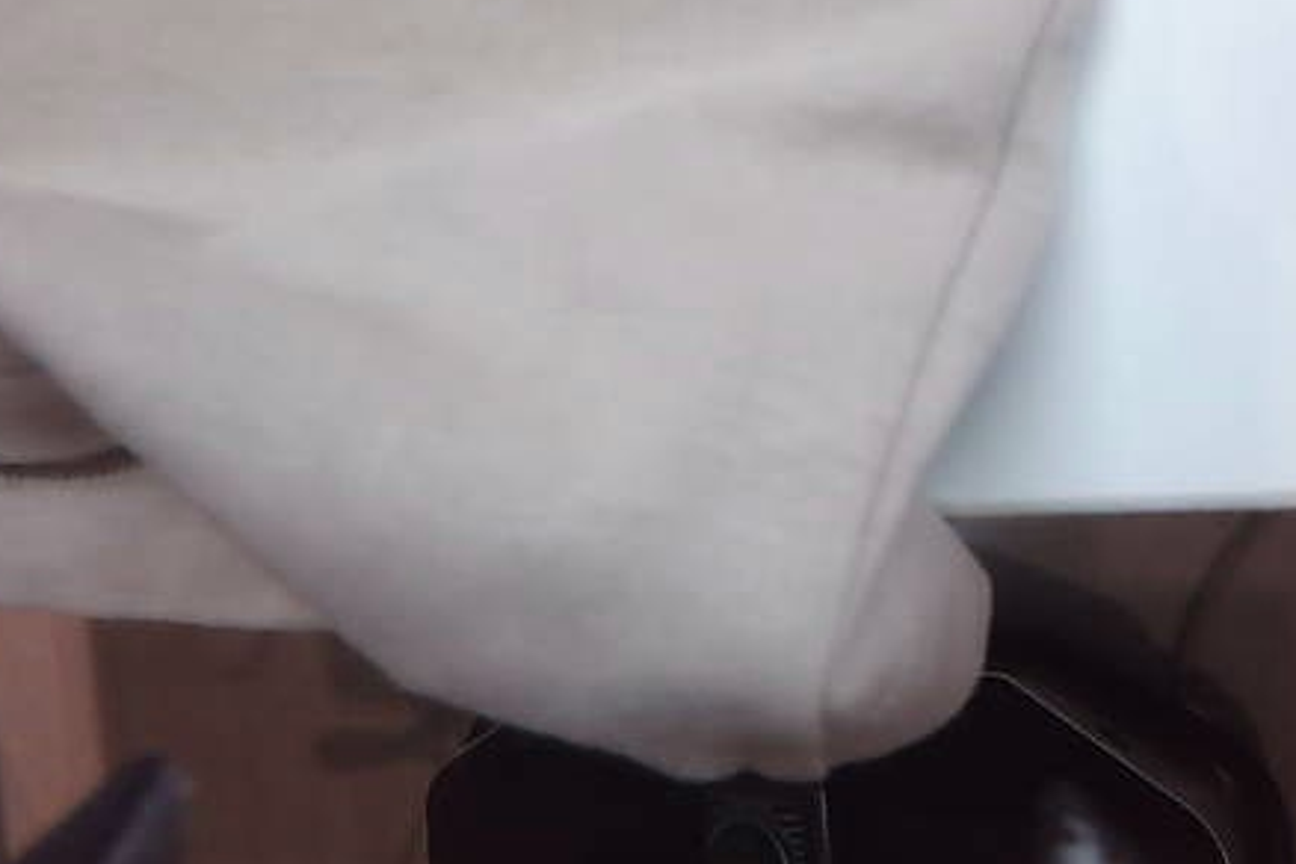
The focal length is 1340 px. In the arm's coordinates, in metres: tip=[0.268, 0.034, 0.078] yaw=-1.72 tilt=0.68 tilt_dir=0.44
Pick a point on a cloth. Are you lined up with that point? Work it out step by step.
Cloth: pixel (421, 60)
Going straight down, the gripper lands at: (672, 756)
Error right in the picture ≈ -0.053 m
Error up in the picture ≈ 0.063 m
Picture right, in the arm's axes = (cos(yaw), sin(yaw)) = (cos(-1.72), sin(-1.72)) = (-0.149, -0.989)
Picture up, in the arm's axes = (-sin(yaw), cos(yaw)) = (0.989, -0.149)
Move = error right · picture right + error up · picture up = -0.053 · (-0.149, -0.989) + 0.063 · (0.989, -0.149) = (0.070, 0.043) m
New position = tip + move = (0.268, 0.034) + (0.070, 0.043) = (0.338, 0.077) m
Length of the move = √(0.070² + 0.043²) = 0.082 m
Lined up (within 0.02 m)? 0.082 ≥ 0.02, so no
